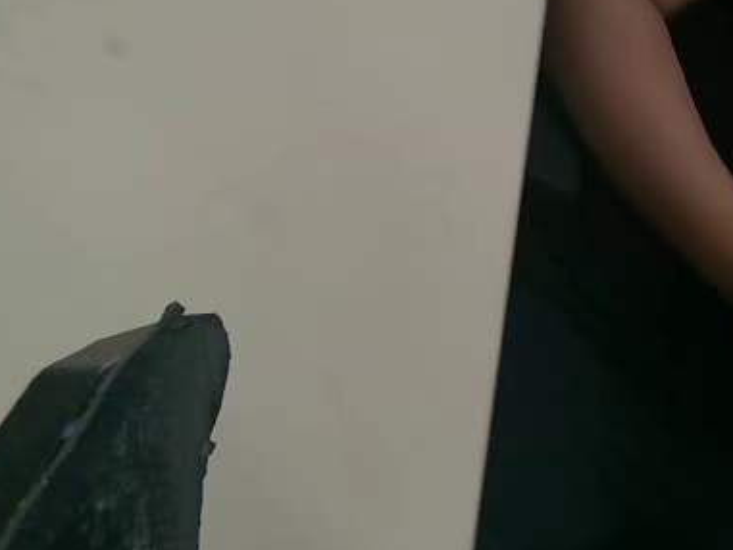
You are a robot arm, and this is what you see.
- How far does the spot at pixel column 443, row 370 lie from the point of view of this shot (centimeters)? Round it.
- 20 cm
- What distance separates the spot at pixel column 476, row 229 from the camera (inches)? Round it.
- 9 in
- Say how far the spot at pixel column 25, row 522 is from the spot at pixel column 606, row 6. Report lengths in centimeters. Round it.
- 51 cm
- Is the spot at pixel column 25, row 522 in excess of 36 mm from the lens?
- yes
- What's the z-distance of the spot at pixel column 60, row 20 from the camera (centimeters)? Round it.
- 19 cm
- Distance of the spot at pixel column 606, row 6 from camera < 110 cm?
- yes
